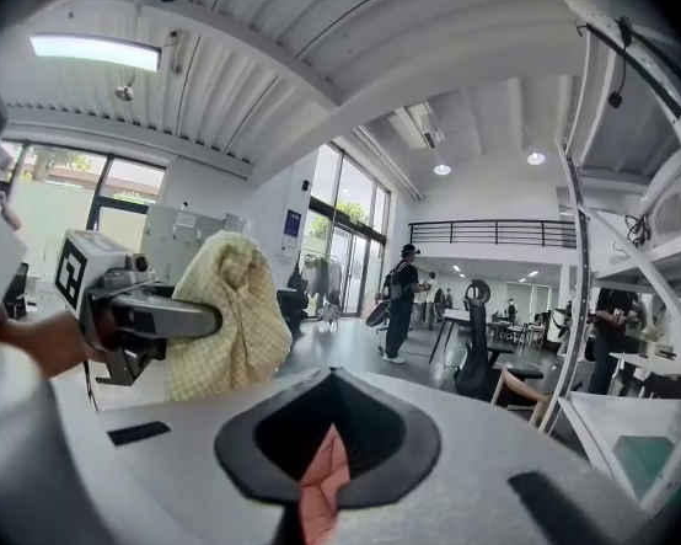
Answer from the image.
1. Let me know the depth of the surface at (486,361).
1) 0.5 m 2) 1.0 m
2
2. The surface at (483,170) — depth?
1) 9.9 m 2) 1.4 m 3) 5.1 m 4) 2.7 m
3
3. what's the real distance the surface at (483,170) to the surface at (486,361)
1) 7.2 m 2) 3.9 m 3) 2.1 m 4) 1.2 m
1
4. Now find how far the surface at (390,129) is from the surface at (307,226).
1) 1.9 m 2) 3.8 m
2
